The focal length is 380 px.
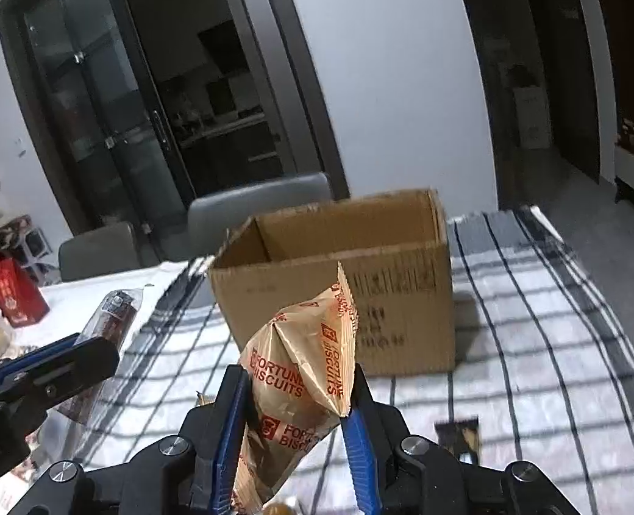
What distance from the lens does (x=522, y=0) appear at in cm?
233.7

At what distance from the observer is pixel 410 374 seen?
0.370 metres

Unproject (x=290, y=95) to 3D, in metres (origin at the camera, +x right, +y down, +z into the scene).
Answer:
(-0.102, -0.670, 1.450)

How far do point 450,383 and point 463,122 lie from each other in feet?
3.840

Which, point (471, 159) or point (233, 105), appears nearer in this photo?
point (471, 159)

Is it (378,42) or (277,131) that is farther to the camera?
(277,131)

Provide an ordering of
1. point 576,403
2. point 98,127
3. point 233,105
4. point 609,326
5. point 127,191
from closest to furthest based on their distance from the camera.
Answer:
point 576,403 → point 609,326 → point 98,127 → point 127,191 → point 233,105

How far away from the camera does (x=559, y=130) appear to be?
8.593ft

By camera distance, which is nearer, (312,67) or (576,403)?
(576,403)

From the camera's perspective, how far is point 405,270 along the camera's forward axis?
0.310 m

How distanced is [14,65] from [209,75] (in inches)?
91.76

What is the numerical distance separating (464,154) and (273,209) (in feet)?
2.900

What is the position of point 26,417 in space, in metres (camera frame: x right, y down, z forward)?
(-0.091, 0.050, 0.084)

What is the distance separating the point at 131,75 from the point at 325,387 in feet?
5.987

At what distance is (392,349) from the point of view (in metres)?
0.356

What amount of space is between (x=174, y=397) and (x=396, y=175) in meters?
1.201

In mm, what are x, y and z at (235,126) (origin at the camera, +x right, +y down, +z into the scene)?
(-762, -1250, 3362)

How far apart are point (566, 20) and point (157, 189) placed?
2966 mm

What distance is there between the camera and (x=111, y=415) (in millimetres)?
420

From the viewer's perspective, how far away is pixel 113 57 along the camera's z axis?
1408 millimetres

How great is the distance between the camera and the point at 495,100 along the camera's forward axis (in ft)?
9.651

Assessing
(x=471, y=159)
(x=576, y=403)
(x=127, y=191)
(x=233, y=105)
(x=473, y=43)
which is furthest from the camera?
(x=233, y=105)

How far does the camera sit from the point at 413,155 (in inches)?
53.42
